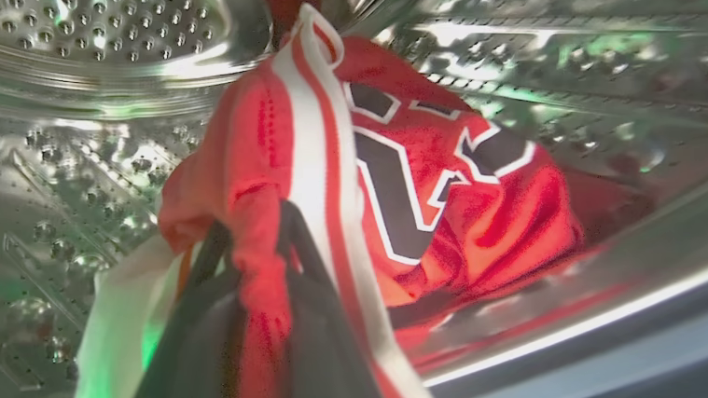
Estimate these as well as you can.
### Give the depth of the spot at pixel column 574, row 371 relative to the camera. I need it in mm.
174 mm

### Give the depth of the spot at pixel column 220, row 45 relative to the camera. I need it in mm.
375 mm

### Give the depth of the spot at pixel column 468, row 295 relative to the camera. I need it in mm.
202 mm

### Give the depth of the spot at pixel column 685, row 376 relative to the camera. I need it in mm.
158 mm

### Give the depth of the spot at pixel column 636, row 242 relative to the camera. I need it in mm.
188 mm

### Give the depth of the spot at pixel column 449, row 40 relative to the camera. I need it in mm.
368 mm

